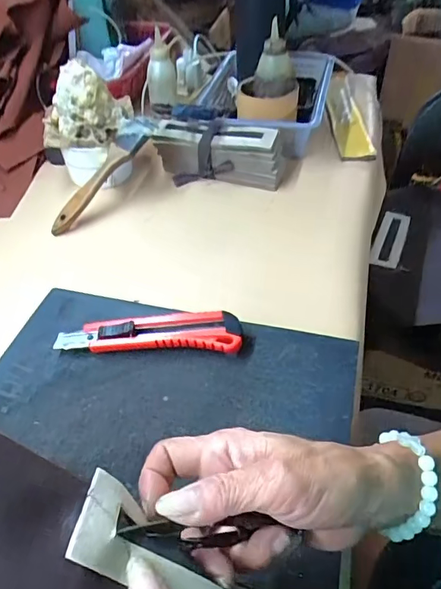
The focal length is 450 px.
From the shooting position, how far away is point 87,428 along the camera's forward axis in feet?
1.133

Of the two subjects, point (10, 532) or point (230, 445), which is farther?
point (230, 445)

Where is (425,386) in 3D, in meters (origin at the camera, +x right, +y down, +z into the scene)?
(0.326, 0.146, 0.720)

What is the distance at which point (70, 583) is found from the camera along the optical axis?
0.164 m

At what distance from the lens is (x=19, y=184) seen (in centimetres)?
62.0

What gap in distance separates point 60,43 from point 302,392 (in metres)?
0.589

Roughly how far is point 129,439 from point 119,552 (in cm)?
16.0

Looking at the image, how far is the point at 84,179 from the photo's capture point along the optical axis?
0.589m

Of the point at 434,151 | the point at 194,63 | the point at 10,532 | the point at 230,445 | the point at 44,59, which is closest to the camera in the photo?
the point at 10,532

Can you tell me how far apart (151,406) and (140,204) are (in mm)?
295

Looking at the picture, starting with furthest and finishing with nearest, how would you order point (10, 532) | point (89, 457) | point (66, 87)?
point (66, 87) → point (89, 457) → point (10, 532)

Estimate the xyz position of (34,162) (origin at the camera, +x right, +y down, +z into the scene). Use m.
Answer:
(-0.258, -0.182, 0.629)

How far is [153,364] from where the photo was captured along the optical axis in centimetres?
38.0

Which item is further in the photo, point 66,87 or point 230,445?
point 66,87

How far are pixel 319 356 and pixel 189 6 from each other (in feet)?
4.979

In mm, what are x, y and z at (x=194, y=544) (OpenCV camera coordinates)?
(-12, 113, 206)

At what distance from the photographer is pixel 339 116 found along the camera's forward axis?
0.705 meters

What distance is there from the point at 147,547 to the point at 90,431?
172mm

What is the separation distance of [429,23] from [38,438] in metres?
1.860

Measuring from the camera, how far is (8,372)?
14.87 inches

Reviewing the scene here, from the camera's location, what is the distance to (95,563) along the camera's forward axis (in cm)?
17.1

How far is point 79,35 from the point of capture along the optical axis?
0.650 m

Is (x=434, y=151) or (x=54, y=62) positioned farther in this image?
(x=434, y=151)
